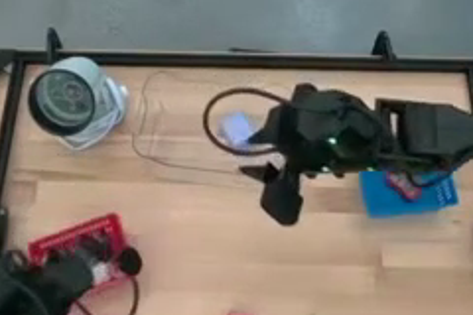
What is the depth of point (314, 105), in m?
0.70
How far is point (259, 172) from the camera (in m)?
0.82
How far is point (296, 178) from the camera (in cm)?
79.7
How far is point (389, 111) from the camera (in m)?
0.71
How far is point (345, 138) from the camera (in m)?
0.68
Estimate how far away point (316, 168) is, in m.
0.78
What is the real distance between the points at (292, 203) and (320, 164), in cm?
5.9
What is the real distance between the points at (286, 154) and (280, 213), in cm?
7.8
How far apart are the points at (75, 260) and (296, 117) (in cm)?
32.8
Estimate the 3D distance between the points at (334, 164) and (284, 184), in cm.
6.4
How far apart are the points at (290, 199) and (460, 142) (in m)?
0.21
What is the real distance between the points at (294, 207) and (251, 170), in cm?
8.7
